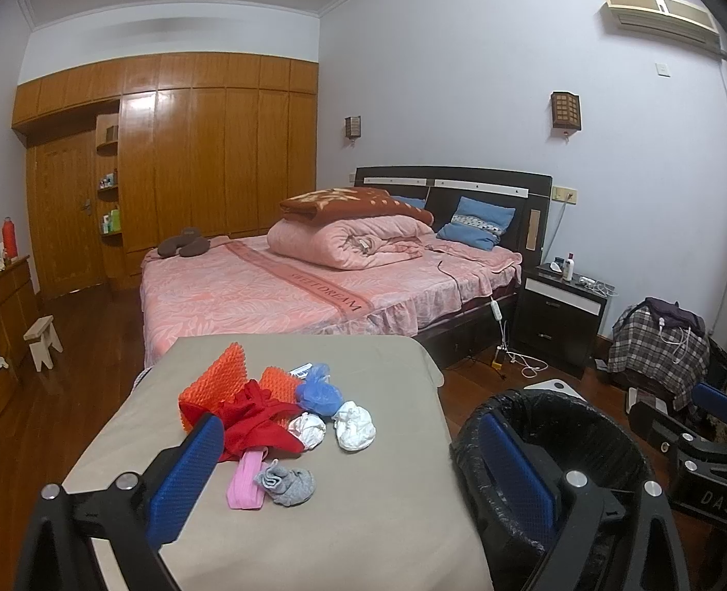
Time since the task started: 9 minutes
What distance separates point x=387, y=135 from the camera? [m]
2.63
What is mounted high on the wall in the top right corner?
An air conditioner
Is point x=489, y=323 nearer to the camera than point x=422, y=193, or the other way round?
point x=489, y=323
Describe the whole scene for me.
This is a bedroom with white walls, a dark wooden floor and a large wall of wooden cabinets. A bed with pink bedding stands behind a table covered in a pale cloth, where several crumpled, colourful items lie in a pile. Dark robot grippers reach in from the bottom, and a black-lined bin sits to the right of the table.
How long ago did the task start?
The task started 9 minutes ago.
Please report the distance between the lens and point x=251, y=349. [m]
0.63
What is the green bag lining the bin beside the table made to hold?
The bin's liner is black, not green.
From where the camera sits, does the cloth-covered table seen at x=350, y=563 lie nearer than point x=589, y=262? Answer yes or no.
yes
